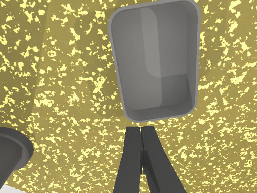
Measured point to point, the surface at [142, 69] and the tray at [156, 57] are 2.7 centimetres apart.
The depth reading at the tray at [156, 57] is 24.6 centimetres.
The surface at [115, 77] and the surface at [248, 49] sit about 20.8 centimetres from each other.
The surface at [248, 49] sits 25.0 centimetres from the camera.
